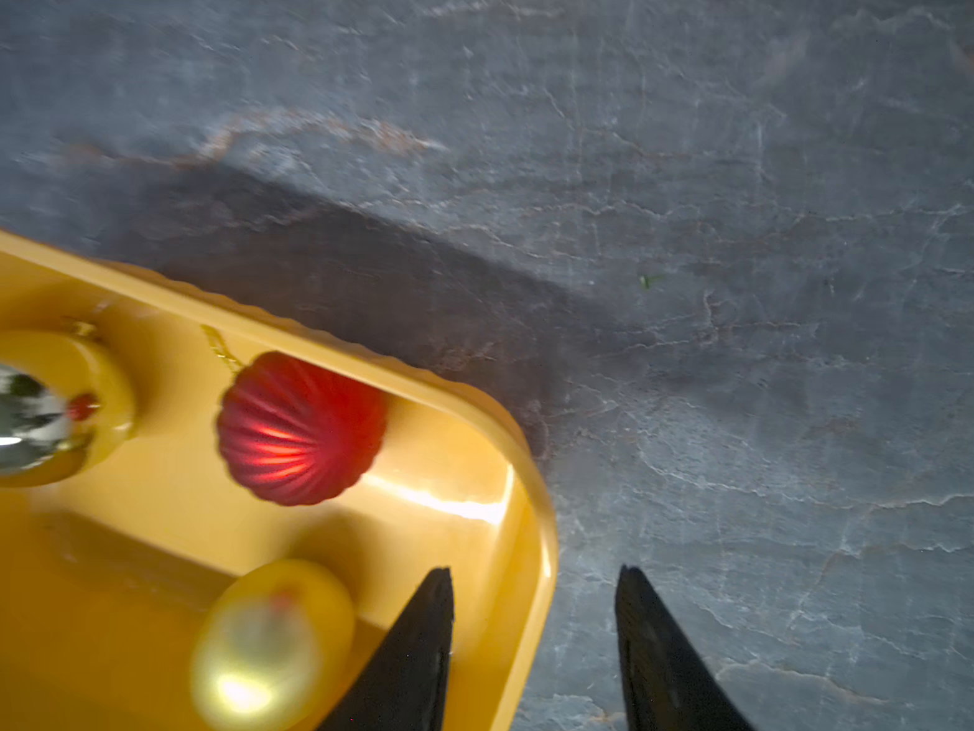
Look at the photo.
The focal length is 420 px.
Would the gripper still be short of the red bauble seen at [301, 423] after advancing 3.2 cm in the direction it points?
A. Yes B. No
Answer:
A
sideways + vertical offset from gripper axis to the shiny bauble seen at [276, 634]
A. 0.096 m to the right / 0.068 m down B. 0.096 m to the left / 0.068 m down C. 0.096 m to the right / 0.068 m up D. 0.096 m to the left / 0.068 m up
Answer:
B
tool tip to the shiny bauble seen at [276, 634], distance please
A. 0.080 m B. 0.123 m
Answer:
B
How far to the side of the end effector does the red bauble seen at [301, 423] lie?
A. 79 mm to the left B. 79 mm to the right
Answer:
A
